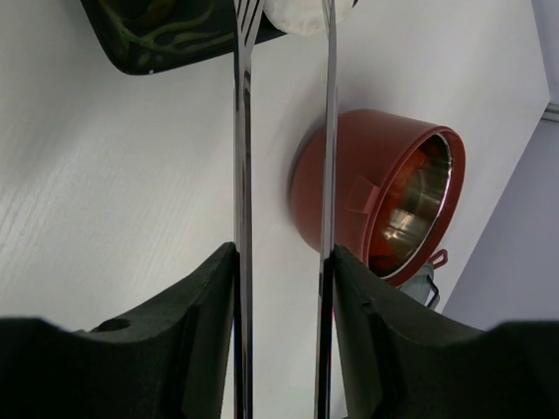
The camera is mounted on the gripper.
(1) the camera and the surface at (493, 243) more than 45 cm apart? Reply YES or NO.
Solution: YES.
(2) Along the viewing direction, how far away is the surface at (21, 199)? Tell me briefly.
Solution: It's about 20.7 cm away.
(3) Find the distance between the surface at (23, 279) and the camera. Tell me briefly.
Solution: Looks like 22.4 cm.
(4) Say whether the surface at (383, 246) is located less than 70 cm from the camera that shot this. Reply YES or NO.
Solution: YES.
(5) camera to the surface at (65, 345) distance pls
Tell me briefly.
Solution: 4.2 cm from the camera.
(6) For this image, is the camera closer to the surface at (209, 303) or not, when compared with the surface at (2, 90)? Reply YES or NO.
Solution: YES.
